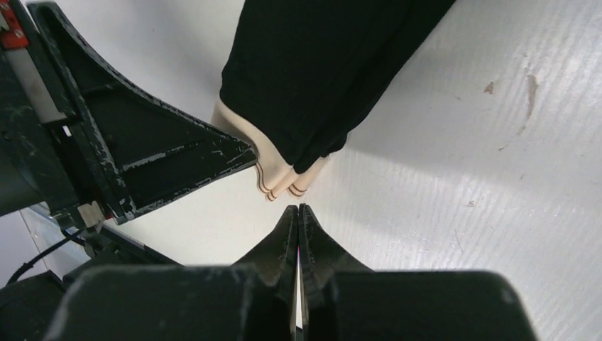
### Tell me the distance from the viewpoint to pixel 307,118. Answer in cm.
17.1 centimetres.

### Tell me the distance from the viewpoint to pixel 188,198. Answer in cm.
27.7 centimetres.

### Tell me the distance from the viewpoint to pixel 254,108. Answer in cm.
18.6 centimetres.

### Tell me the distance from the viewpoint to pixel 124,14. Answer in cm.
21.8 centimetres.

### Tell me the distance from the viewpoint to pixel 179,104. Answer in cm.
23.1 centimetres.

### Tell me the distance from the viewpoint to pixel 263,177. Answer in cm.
20.4 centimetres.

